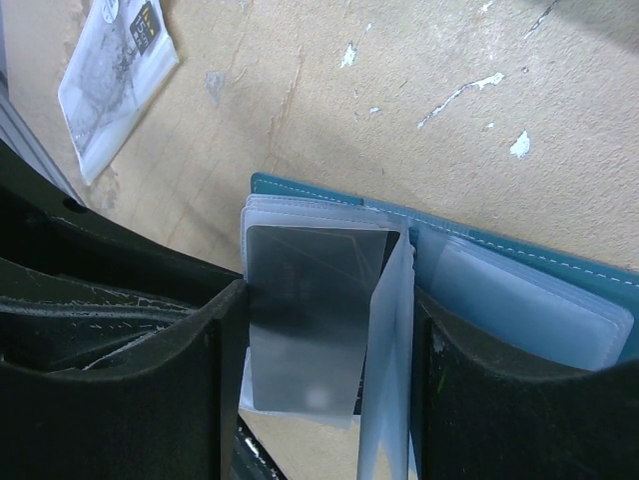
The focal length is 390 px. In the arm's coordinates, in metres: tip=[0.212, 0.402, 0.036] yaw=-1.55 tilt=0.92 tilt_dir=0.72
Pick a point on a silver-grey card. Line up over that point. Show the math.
Silver-grey card: pixel (300, 335)
Spot straight below the gripper: (323, 287)
Gap right in the picture ≈ 0.000 m
Gap up in the picture ≈ -0.016 m
Picture right, in the arm's axes = (cos(yaw), sin(yaw)) = (cos(-1.55), sin(-1.55)) = (0.021, -1.000)
Picture up, in the arm's axes = (-sin(yaw), cos(yaw)) = (1.000, 0.021)
Move = gap right × picture right + gap up × picture up = 0.000 × (0.021, -1.000) + (-0.016) × (1.000, 0.021) = (-0.016, 0.000) m
New position = tip + move = (0.212, 0.402) + (-0.016, 0.000) = (0.196, 0.402) m
Length of the move = √((-0.016)² + 0.000²) = 0.016 m
Already lined up (within 0.02 m)? 0.016 < 0.02, so yes
